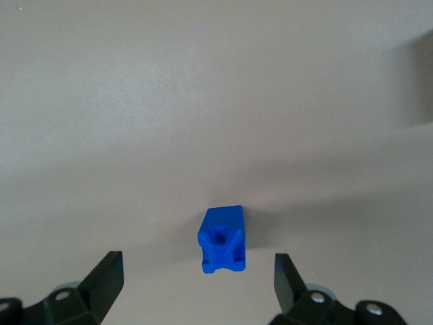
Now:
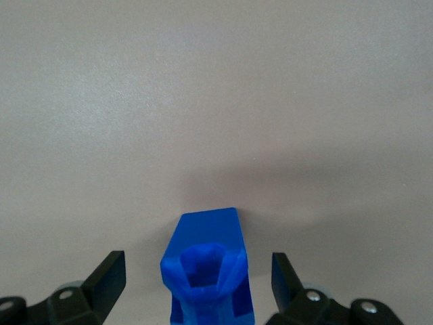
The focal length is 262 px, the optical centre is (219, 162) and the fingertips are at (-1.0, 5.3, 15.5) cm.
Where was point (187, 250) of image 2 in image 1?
[211, 229]
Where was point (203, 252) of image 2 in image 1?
[219, 230]
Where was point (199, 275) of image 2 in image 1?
[217, 240]
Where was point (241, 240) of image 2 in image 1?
[243, 225]
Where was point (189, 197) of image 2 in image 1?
[214, 194]
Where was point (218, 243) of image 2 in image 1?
[228, 226]
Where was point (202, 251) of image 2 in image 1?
[219, 230]
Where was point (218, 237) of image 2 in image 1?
[228, 222]
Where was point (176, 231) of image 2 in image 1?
[205, 218]
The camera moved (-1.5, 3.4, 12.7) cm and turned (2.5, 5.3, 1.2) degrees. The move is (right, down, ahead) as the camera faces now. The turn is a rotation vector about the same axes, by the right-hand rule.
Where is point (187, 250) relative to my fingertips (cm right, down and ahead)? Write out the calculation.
In image 1: (211, 229)
Lens distortion: small
Without the rotation = (211, 229) rotated by (-2.5, -5.3, -1.2) degrees = (188, 242)
Parallax in y = 242 - 250 = -8 px, too small to triangulate
Depth by eye ~ 14.3 cm
Right of the camera = (x - centre x) * depth / focal length = (187 - 219) * 14.3 / 262 = -1.7 cm
Down from the camera = (y - centre y) * depth / focal length = (250 - 162) * 14.3 / 262 = 4.8 cm
From the fingertips = (right, down, depth) - fingertips = (-1.7, 4.8, 14.3) - (-1.0, 5.3, 15.5) = (-0.7, -0.5, -1.2) cm
Between the fingers? yes
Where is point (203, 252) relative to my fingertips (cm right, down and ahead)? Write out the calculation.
In image 1: (219, 230)
Lens distortion: small
Without the rotation = (219, 230) rotated by (-2.5, -5.3, -1.2) degrees = (196, 243)
Parallax in y = 243 - 252 = -9 px, too small to triangulate
Depth by eye ~ 14.4 cm
Right of the camera = (x - centre x) * depth / focal length = (203 - 219) * 14.4 / 262 = -0.9 cm
Down from the camera = (y - centre y) * depth / focal length = (252 - 162) * 14.4 / 262 = 4.9 cm
From the fingertips = (right, down, depth) - fingertips = (-0.9, 4.9, 14.4) - (-1.0, 5.3, 15.5) = (0.1, -0.4, -1.1) cm
Between the fingers? yes
